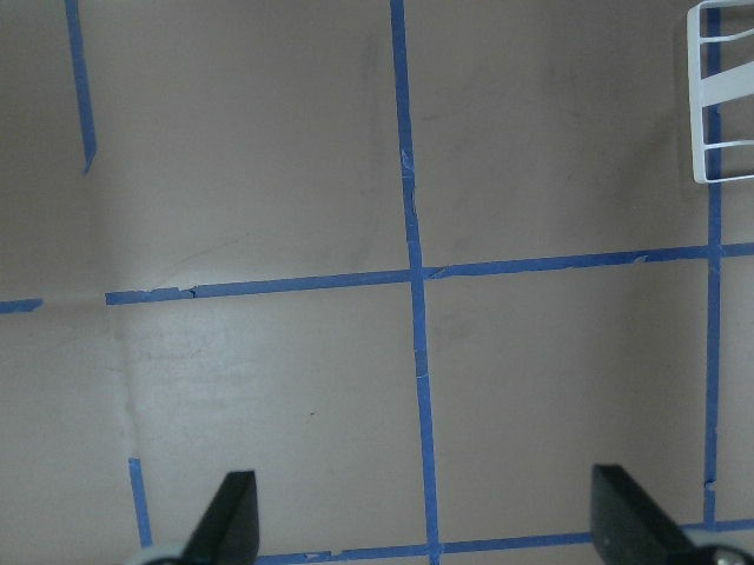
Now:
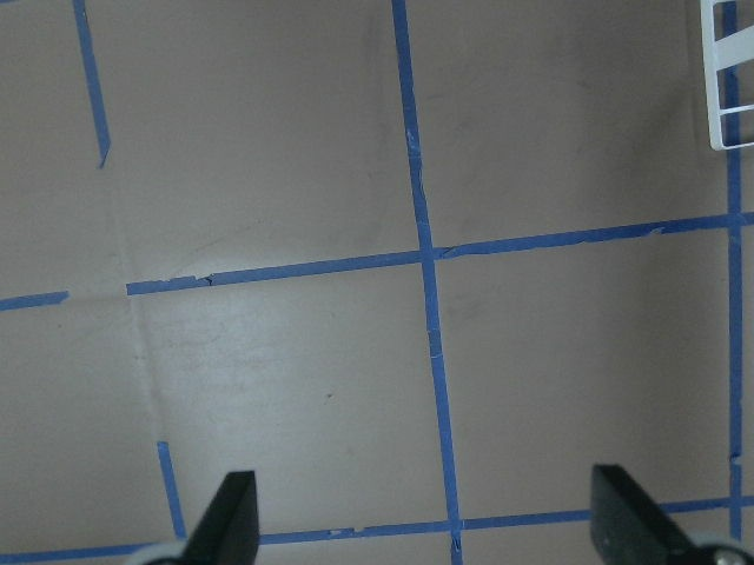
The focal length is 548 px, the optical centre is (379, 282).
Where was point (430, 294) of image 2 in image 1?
[418, 314]
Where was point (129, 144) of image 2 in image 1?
[116, 149]
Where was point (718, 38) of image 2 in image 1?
[703, 76]
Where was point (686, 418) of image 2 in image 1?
[664, 443]
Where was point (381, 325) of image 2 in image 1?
[367, 343]
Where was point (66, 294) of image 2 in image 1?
[40, 302]
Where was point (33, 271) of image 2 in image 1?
[6, 276]
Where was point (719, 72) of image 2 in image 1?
[703, 108]
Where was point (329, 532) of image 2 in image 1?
[305, 555]
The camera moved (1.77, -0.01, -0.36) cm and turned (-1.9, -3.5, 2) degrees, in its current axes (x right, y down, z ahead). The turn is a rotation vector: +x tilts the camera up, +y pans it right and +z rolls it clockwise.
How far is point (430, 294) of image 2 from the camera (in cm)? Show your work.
Same point in image 1: (418, 314)
Lens distortion: small
With the camera's turn undone = (418, 314) rotated by (1.9, 3.5, -2) degrees = (453, 294)
Disparity in x = 453 − 430 = 23 px
Pixels from centre = 453 − 379 = 74 px
Depth = (focal length × move right − pixels from centre × move ahead) / disparity = (548 × 1.77 − 74 × (-0.36)) / 23 = (969.96 − (-26.64)) / 23 = 996.6 / 23 = 43.3 cm
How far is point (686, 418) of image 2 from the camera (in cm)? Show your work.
Same point in image 1: (664, 443)
Lens distortion: small
With the camera's turn undone = (664, 443) rotated by (1.9, 3.5, -2) degrees = (710, 418)
Disparity in x = 710 − 686 = 24 px
Pixels from centre = 710 − 379 = 331 px
Depth = (focal length × move right − pixels from centre × move ahead) / disparity = (548 × 1.77 − 331 × (-0.36)) / 24 = (969.96 − (-119.16)) / 24 = 1089.12 / 24 = 45.4 cm
